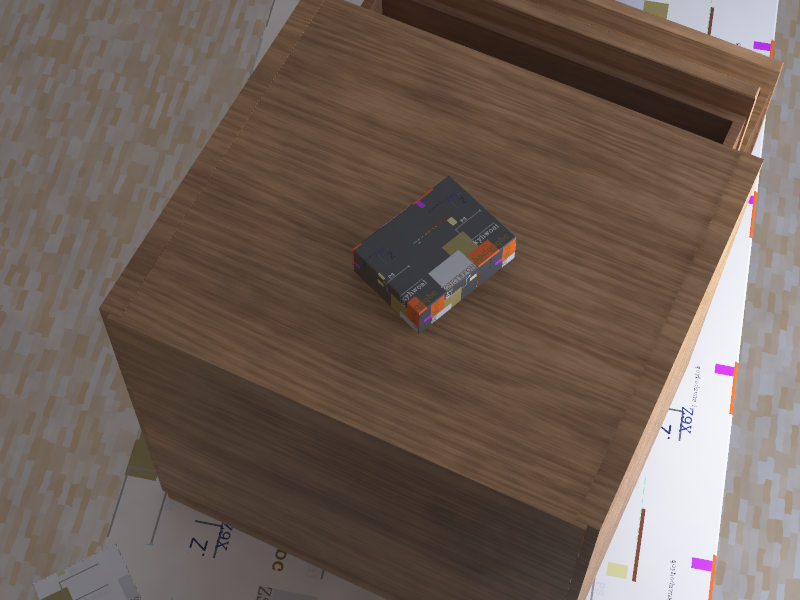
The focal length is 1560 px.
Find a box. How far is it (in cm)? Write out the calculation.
Pixel: (433, 253)
Endpoints: (380, 295), (486, 210)
Size in the image = sqrt((486 - 380)**2 + (295 - 210)**2) = 136 px
Real size ~ 9.5 cm
Depth = focal length * real size / size in the image = 1560 * 9.5 / 136 = 109.0 cm
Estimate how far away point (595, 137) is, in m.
1.153
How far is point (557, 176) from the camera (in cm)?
113.6
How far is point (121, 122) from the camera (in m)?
2.299
